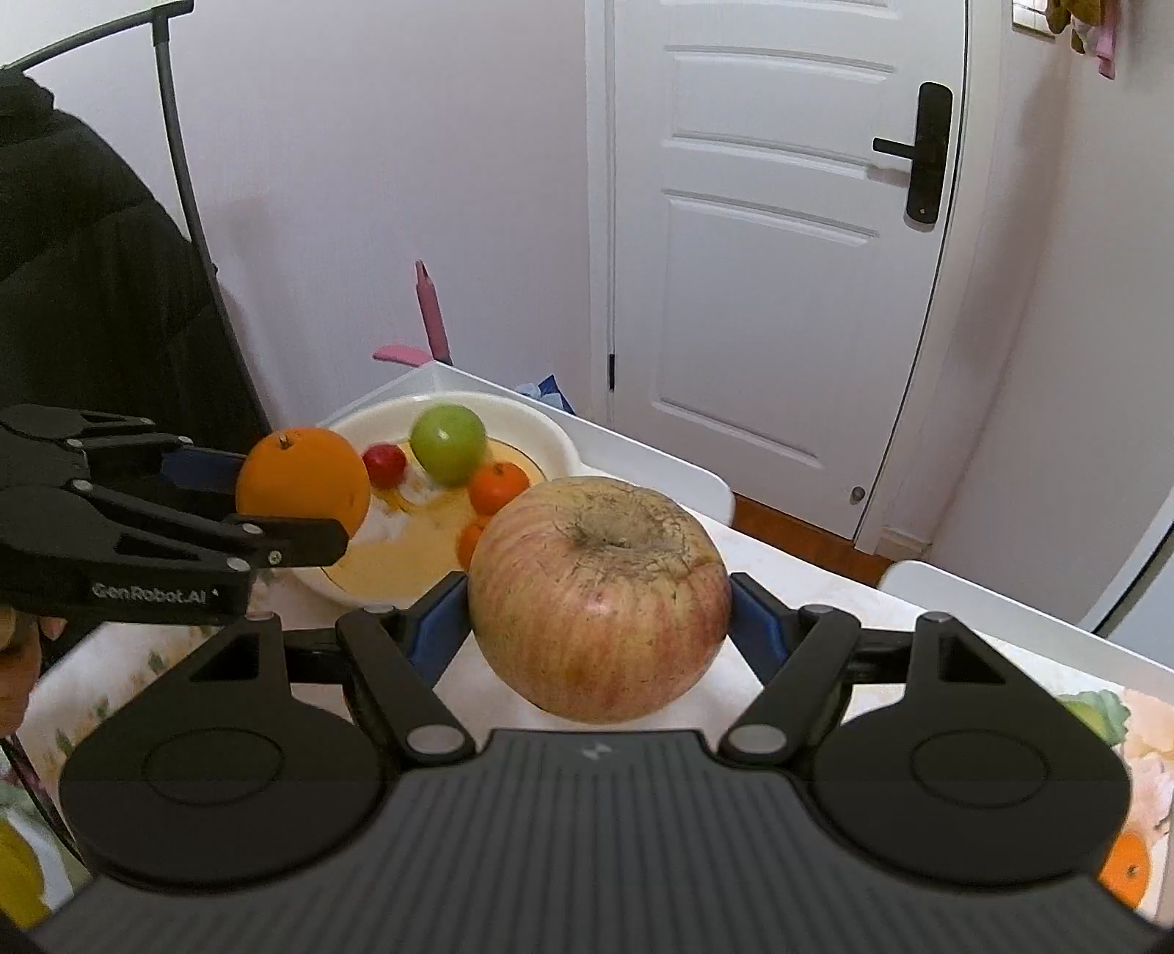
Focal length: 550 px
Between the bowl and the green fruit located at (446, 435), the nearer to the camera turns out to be the green fruit.
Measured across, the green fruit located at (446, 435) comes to 5.2 cm.
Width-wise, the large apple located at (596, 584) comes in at 6.0 cm.
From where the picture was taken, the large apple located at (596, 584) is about 10.9 cm away.
